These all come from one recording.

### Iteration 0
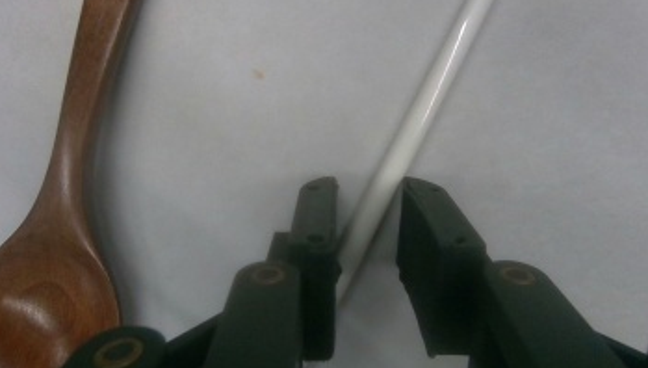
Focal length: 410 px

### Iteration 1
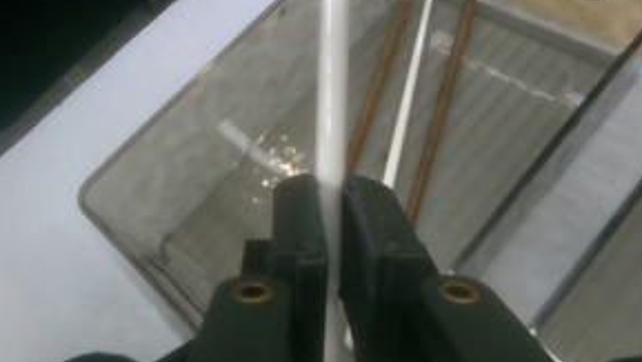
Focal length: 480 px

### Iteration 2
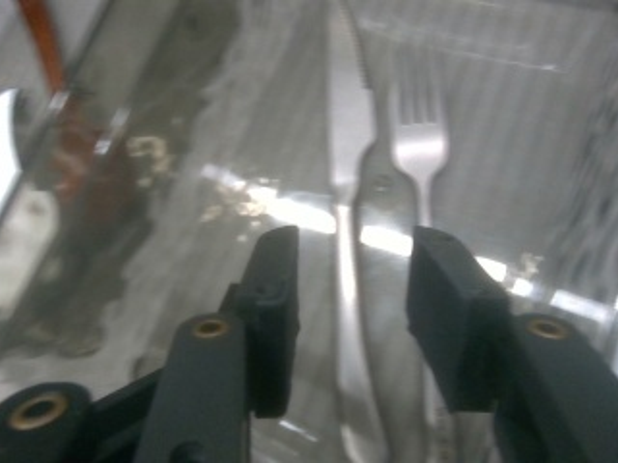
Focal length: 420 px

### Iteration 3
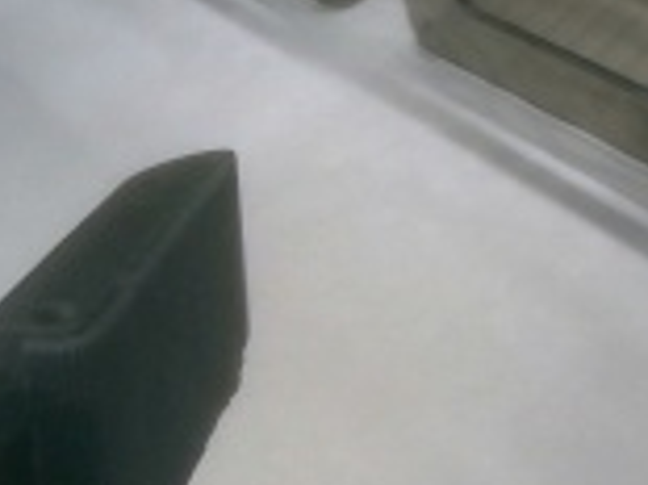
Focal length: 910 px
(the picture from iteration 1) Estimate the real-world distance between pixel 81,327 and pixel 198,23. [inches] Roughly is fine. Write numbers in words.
nine inches
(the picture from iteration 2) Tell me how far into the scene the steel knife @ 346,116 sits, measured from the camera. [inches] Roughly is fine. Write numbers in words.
eight inches
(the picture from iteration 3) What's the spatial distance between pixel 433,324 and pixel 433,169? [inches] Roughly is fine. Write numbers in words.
two inches
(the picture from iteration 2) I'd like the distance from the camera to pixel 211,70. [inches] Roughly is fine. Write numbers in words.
nine inches
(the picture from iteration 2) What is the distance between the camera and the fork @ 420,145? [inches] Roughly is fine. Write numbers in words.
eight inches
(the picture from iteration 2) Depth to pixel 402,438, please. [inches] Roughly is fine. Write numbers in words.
seven inches
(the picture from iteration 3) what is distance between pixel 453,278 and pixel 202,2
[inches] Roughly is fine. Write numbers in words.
seven inches
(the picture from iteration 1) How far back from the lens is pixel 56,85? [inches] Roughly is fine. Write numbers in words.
forty-eight inches
